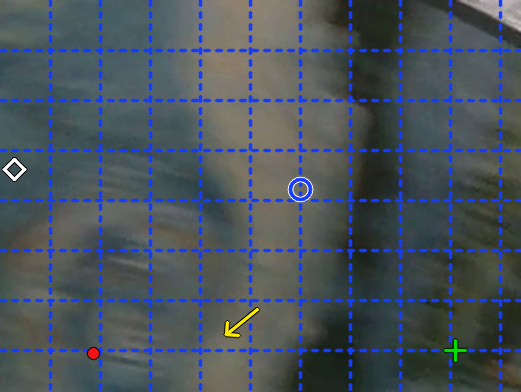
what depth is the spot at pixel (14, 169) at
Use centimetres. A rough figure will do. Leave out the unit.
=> 10
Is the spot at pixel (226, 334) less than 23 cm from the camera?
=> yes
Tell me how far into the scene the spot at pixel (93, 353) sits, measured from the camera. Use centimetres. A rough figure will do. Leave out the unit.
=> 10
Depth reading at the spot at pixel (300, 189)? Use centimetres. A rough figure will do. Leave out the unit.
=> 10
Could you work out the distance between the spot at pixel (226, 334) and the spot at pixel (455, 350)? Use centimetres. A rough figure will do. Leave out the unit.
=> 3
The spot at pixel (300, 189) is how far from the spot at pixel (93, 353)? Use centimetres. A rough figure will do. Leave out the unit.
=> 3
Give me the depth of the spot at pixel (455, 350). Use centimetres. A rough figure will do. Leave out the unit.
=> 10
